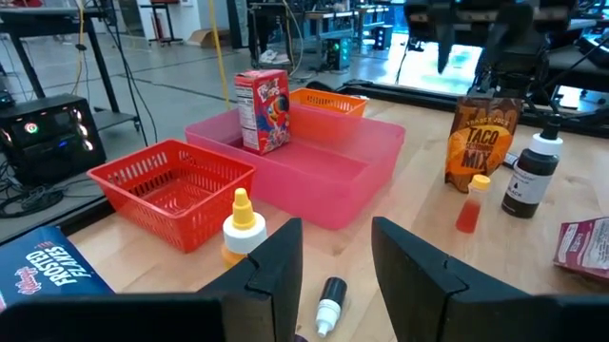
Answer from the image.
Sweeping your gaze from the left side of the picture, which of the taco mix packet at (485, 122) or the yellow-capped bottle at (244, 227) would you notice earlier? the yellow-capped bottle
If the camera pans steadily, which direction, right or left, makes the dark bottle at (536, 165) drop out of view soonest? left
Name the side of the dark bottle at (536, 165) where the yellow-capped bottle at (244, 227) is, left or right. left
For an observer way out past the yellow-capped bottle at (244, 227) and the taco mix packet at (485, 122), facing the camera, which would be the background object, the taco mix packet at (485, 122) or the yellow-capped bottle at (244, 227)? the yellow-capped bottle
From the camera's view, is it false that the taco mix packet at (485, 122) is to the right of the gripper? no
